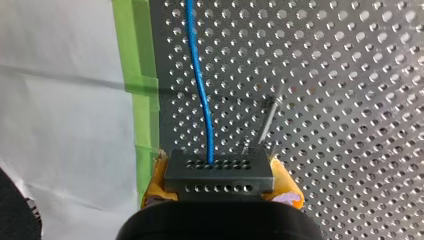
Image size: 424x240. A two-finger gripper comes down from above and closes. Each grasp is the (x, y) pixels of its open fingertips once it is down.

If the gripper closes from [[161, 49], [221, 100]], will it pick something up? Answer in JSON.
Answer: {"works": true}

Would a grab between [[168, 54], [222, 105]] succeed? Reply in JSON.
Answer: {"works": true}

